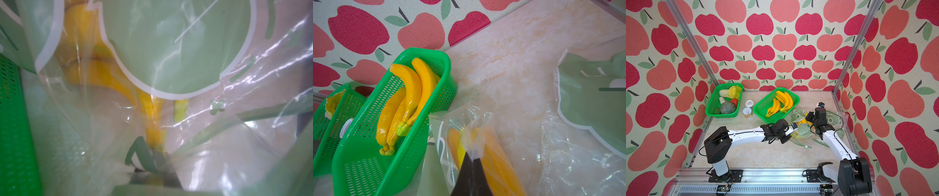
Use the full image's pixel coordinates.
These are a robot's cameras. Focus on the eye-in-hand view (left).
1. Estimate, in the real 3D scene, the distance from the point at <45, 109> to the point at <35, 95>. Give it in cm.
Roughly 3.1 cm in a straight line.
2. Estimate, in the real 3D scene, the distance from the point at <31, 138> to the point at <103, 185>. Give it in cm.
Roughly 12.9 cm in a straight line.
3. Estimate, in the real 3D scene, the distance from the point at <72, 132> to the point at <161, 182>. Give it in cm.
Roughly 16.7 cm in a straight line.
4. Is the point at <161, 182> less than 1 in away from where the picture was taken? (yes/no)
No
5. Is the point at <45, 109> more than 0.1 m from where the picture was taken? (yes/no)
Yes
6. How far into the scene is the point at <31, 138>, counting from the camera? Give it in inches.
Around 6.5 in.
